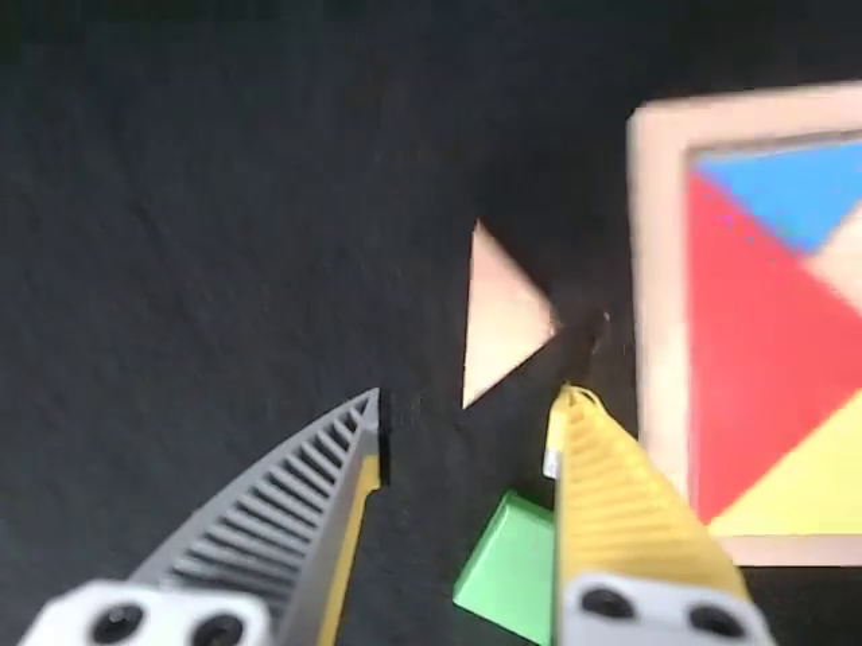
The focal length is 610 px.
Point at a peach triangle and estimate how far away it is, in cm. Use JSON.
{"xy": [503, 318], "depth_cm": 15.6}
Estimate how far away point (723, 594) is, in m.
0.074
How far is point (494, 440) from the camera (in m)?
0.170
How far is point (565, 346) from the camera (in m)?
0.163
